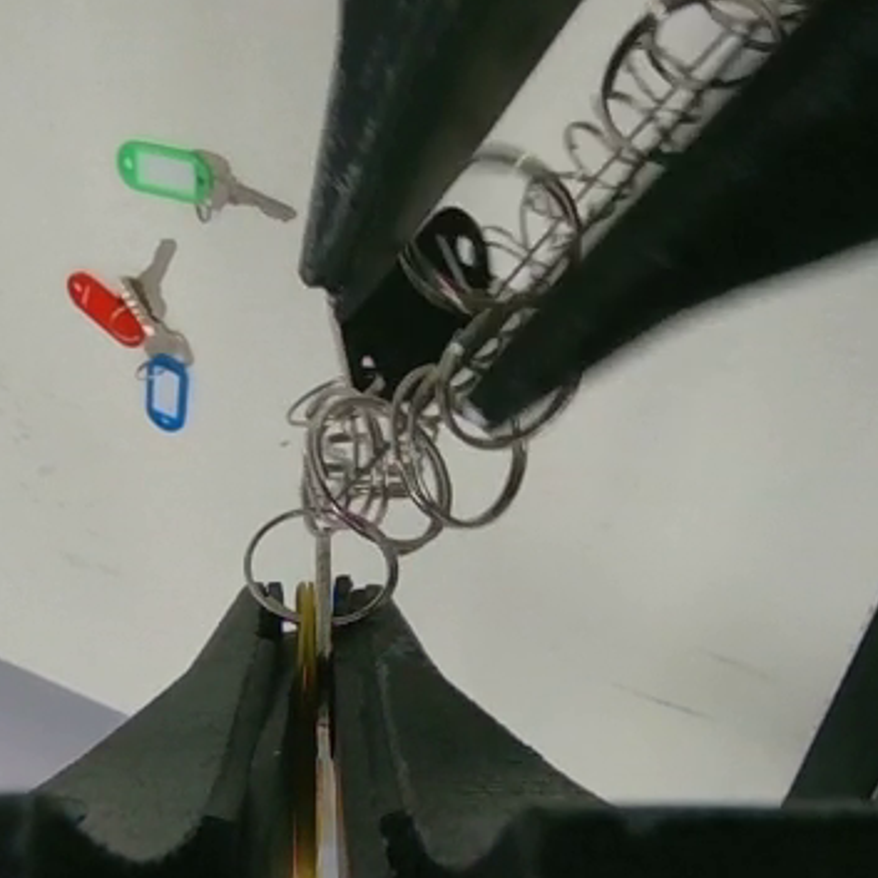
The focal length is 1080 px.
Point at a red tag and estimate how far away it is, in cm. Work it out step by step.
Pixel: (100, 304)
Edges: (70, 277), (143, 340)
Apparent size = √((143 - 70)² + (340 - 277)²) = 96 px
Actual size ≈ 4.8 cm
Depth = focal length × actual size / apparent size = 1080 × 4.8 / 96 = 54.0 cm
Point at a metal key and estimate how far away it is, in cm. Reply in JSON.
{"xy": [225, 195], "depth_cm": 45.7}
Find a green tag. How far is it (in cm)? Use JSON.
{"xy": [165, 170], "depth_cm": 46.3}
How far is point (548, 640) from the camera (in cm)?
52.6
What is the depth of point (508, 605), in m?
0.523
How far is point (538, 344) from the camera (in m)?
0.105
